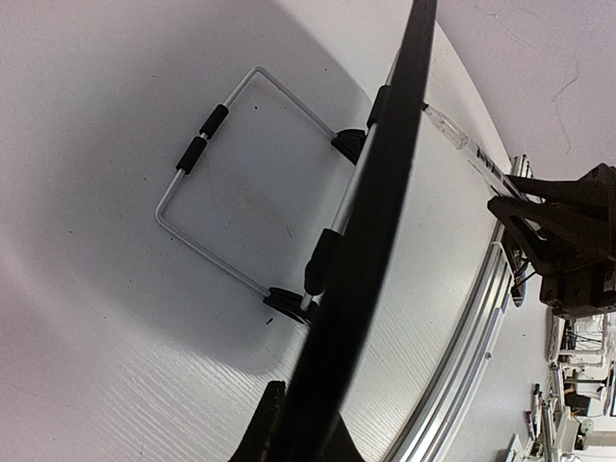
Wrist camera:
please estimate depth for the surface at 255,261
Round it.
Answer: 9 in
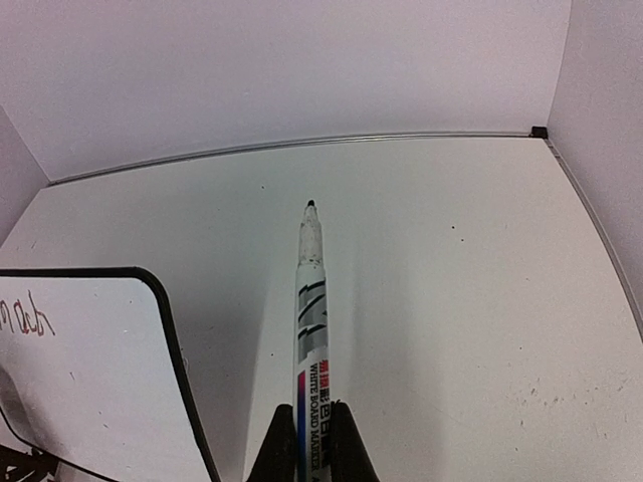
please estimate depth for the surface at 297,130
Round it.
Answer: 23 in
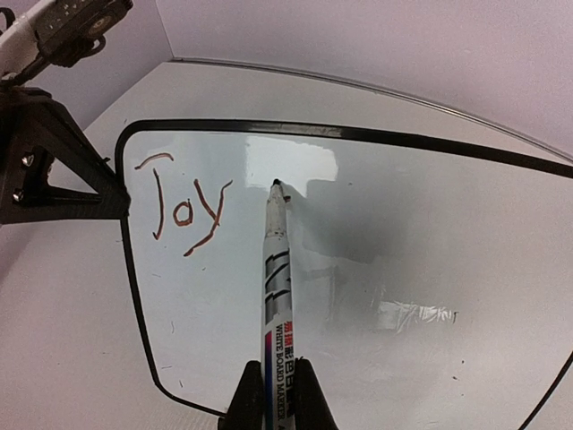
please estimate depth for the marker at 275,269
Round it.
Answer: 4 in
